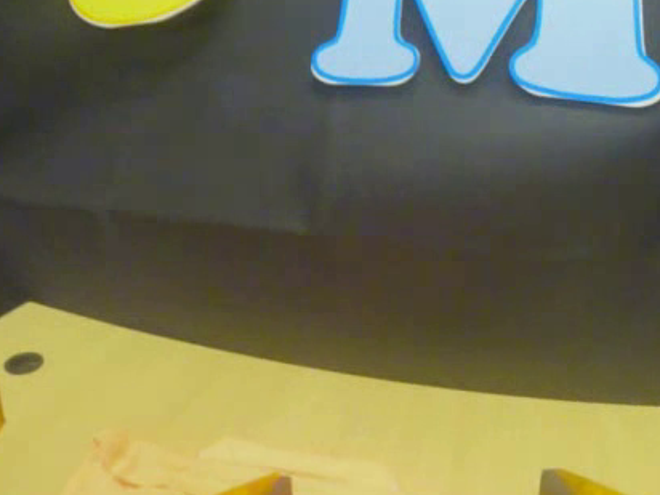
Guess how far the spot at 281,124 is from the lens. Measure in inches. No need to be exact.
approximately 21 in
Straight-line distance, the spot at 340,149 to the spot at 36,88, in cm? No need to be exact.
approximately 48 cm
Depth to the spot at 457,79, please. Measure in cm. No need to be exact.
approximately 47 cm
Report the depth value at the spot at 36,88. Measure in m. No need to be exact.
approximately 0.63 m
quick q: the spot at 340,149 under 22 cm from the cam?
no
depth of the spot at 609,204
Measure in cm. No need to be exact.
approximately 45 cm
